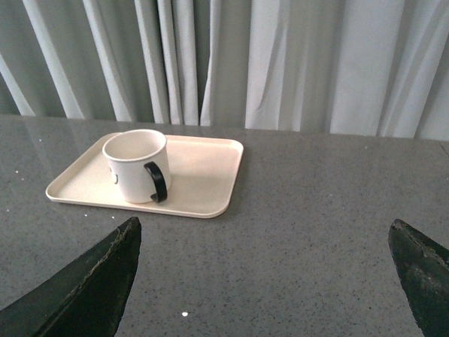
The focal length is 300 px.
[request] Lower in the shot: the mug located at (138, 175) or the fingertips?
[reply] The fingertips are lower in the shot.
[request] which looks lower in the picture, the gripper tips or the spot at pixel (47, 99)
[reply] The gripper tips are lower in the picture.
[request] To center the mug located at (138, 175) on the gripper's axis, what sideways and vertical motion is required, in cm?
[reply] It's 16.0 cm to the left and 17.0 cm down in the gripper's frame.
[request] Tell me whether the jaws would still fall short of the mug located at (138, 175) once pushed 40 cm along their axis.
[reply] nope
